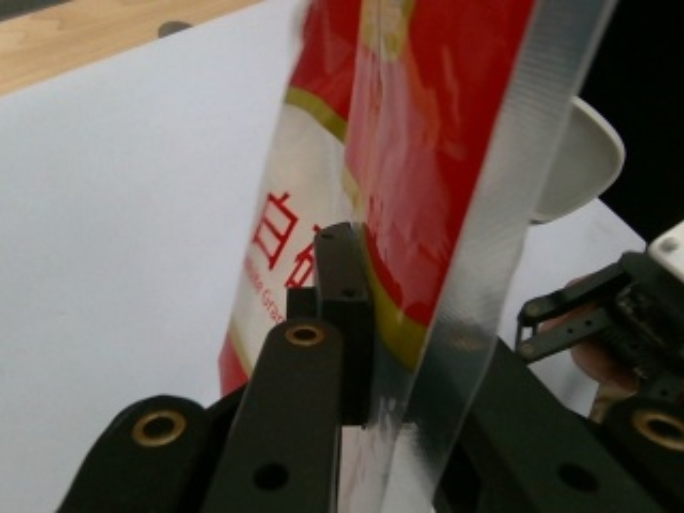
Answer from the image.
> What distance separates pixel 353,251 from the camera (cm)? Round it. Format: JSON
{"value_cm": 10}
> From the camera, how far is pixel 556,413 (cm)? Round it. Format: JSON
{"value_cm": 6}
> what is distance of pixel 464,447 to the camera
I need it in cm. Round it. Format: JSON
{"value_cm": 6}
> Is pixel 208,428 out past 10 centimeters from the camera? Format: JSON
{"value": false}
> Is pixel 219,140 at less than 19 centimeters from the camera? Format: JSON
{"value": false}
